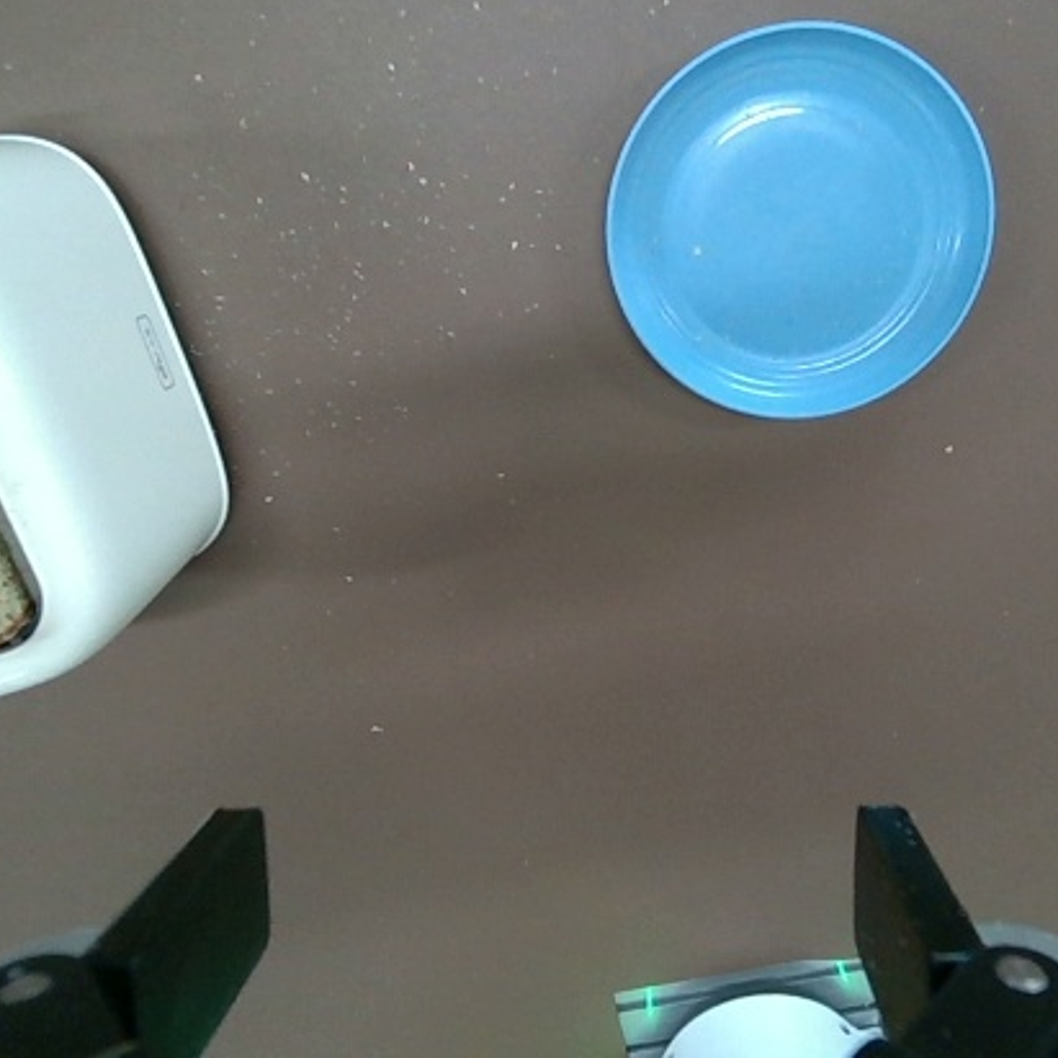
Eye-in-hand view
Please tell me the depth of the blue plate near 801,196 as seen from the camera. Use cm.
51.6 centimeters

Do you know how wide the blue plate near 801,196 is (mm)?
196 millimeters

